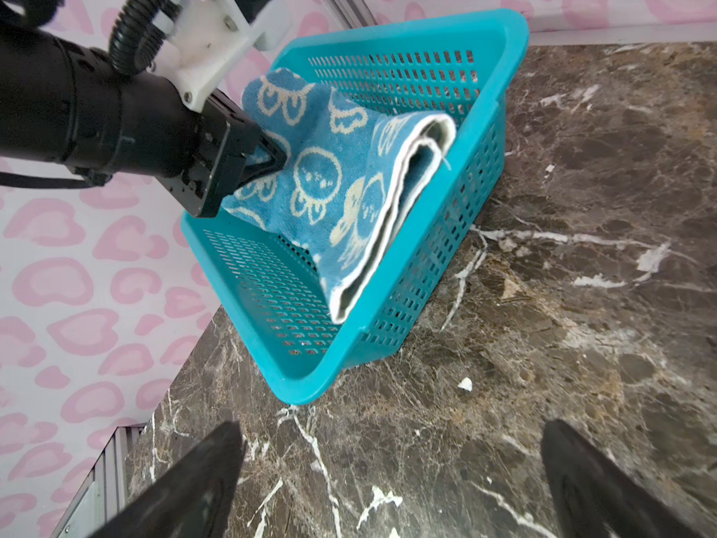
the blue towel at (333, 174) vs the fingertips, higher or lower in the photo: higher
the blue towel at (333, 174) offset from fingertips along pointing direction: 219 mm
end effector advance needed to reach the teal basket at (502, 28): 165 mm
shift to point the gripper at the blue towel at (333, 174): left 48 mm / up 26 mm
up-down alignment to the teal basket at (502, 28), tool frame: up 120 mm
